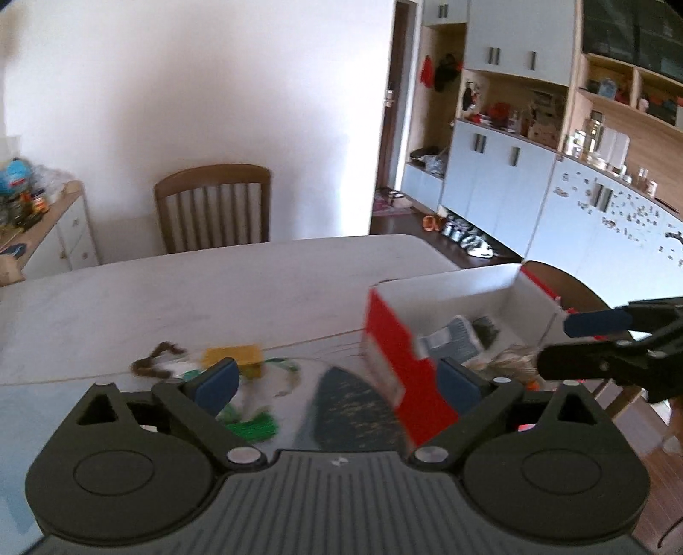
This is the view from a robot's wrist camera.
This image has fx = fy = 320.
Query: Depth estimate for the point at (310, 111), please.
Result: That's 116.3 centimeters.
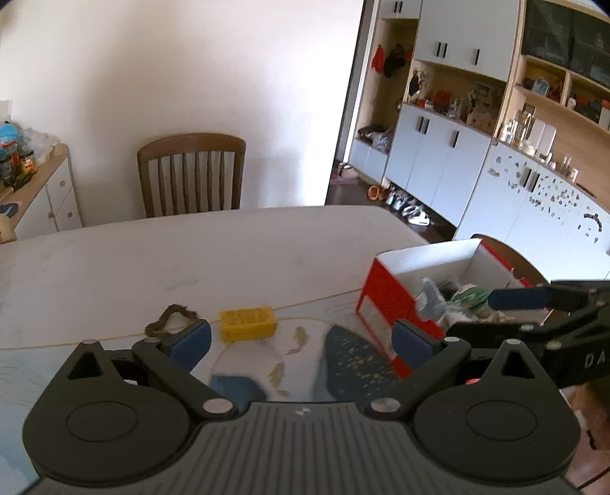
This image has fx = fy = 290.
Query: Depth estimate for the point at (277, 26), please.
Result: That's 92.2 centimeters.
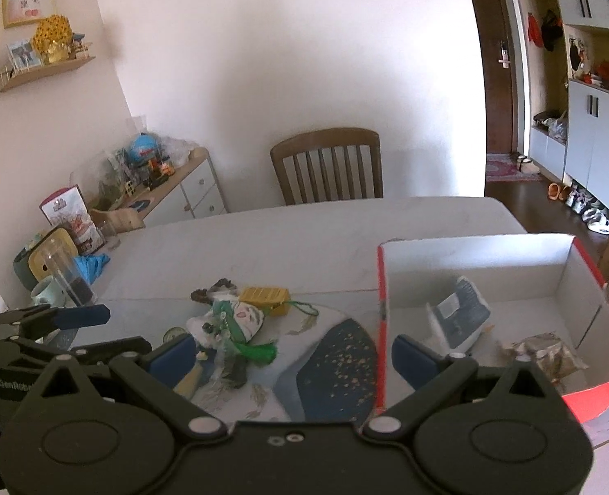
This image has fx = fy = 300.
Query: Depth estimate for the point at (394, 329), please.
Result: That's 37.6 centimeters.
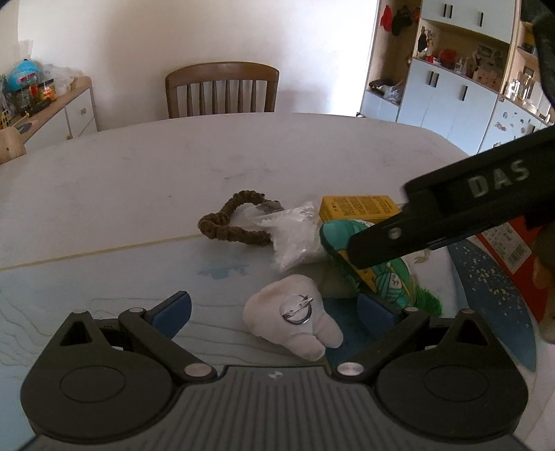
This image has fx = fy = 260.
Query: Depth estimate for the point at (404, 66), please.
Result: That's 225.1 centimeters.
